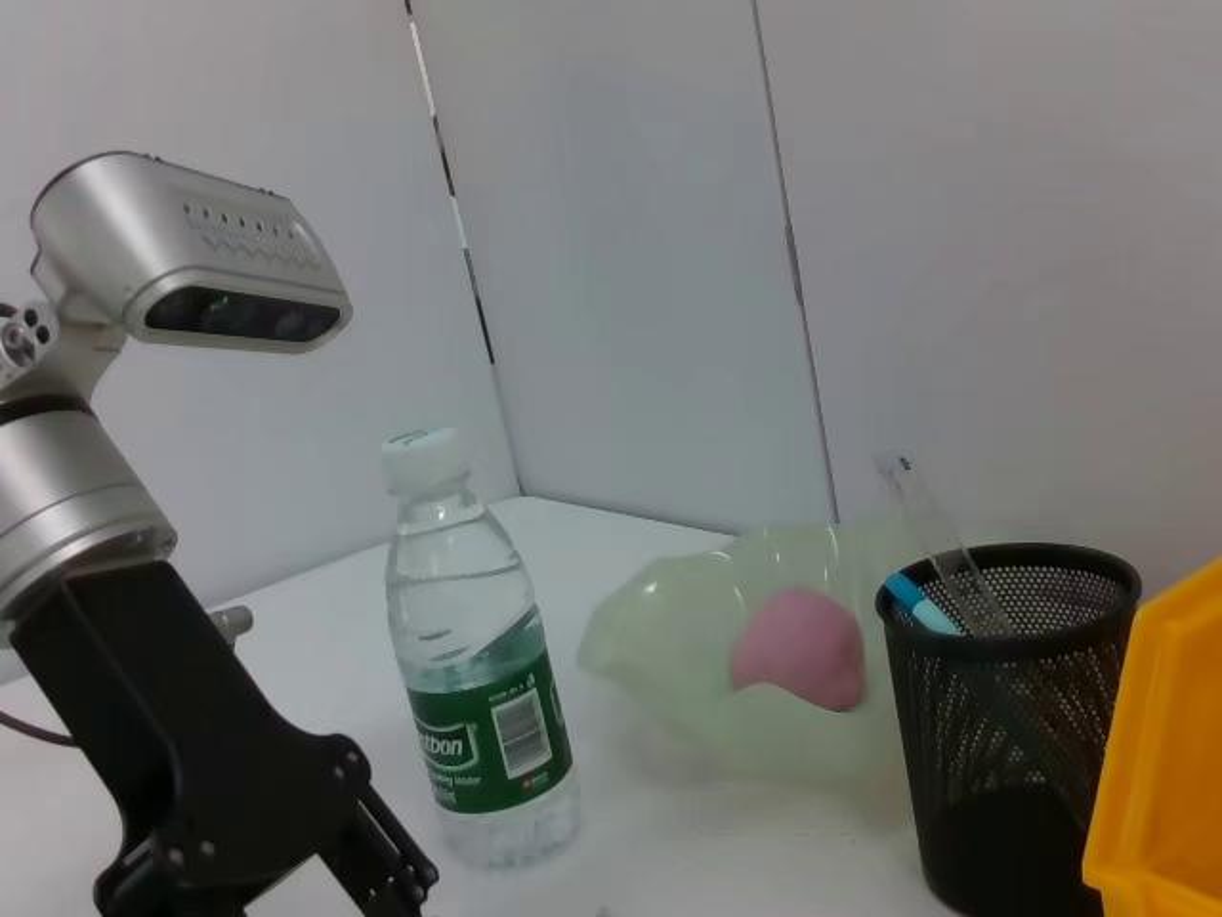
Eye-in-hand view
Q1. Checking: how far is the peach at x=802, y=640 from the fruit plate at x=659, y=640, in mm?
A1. 86 millimetres

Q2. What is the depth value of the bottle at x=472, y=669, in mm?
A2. 445 millimetres

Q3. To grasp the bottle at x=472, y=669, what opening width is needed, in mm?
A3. 57 millimetres

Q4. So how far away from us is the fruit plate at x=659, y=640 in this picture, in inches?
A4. 23.0 inches

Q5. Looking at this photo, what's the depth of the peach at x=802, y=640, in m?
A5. 0.527 metres

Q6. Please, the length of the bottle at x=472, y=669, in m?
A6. 0.179 metres

